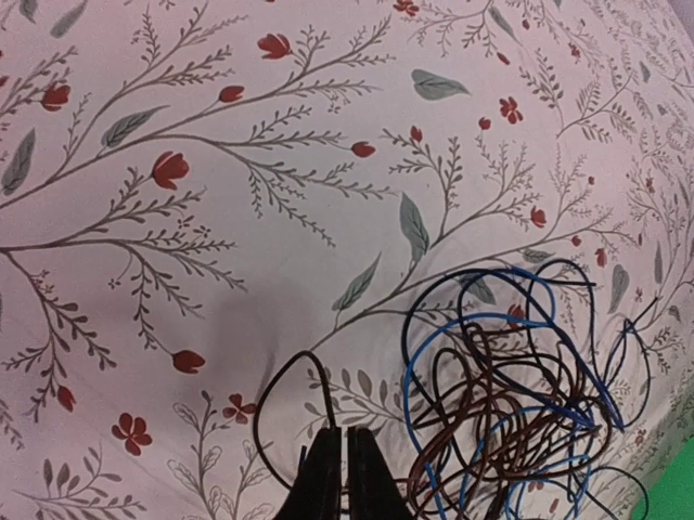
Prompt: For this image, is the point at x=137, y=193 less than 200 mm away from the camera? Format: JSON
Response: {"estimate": true}

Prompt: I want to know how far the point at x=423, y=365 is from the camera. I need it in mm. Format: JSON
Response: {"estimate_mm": 147}

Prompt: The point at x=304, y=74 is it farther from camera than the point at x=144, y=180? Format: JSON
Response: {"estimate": true}

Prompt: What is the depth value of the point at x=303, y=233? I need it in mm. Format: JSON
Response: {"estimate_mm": 142}

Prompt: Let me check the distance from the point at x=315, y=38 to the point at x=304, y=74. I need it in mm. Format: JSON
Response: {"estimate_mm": 23}

